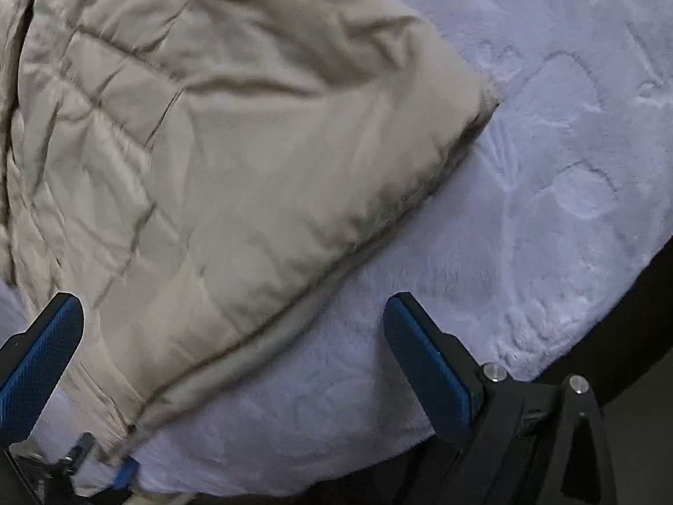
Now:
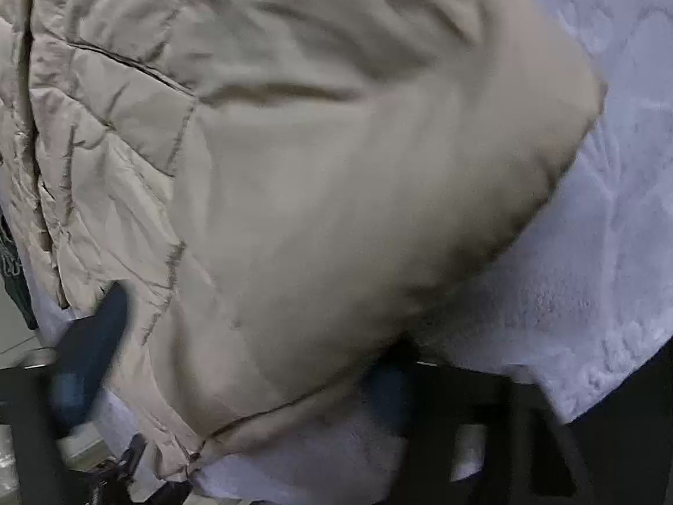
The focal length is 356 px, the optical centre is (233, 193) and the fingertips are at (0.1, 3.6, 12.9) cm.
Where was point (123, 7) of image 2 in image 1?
[129, 3]
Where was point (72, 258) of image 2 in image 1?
[32, 228]
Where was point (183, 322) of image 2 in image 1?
[142, 280]
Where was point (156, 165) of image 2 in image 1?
[138, 139]
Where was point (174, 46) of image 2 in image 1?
[170, 43]
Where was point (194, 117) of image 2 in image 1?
[179, 102]
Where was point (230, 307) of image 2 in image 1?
[196, 256]
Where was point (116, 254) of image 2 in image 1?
[82, 221]
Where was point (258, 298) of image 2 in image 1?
[225, 245]
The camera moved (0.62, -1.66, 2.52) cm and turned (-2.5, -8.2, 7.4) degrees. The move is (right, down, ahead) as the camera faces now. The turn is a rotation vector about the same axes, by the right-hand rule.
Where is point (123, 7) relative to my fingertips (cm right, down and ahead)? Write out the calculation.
In image 1: (129, 3)
Lens distortion: too large to triangulate
Depth ≈ 13.9 cm
Right of the camera ≈ -4.9 cm
Down from the camera ≈ -8.4 cm
Offset = (right, down, depth) - fingertips = (-4.9, -8.4, 13.9) - (0.1, 3.6, 12.9) = (-5.0, -12.0, 1.0) cm
Between the fingers? no
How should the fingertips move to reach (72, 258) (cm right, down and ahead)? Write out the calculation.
In image 1: (32, 228)
Lens distortion: too large to triangulate
Depth ≈ 28.8 cm
Right of the camera ≈ -14.2 cm
Down from the camera ≈ 5.7 cm
Offset = (right, down, depth) - fingertips = (-14.2, 5.7, 28.8) - (0.1, 3.6, 12.9) = (-14.3, 2.1, 15.9) cm
Between the fingers? no
